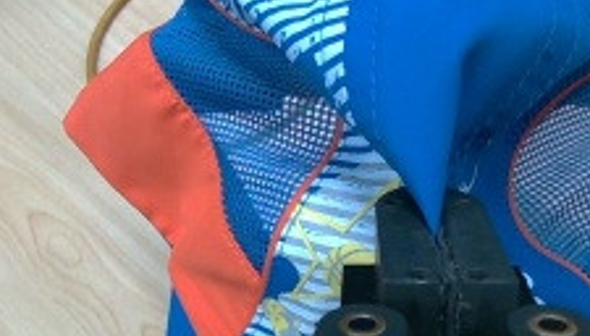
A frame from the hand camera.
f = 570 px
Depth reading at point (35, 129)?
36.0 cm
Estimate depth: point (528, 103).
13.3 cm
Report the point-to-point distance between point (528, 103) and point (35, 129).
30.7 cm
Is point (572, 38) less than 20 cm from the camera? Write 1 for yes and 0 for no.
1
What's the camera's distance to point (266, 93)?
15.0 cm
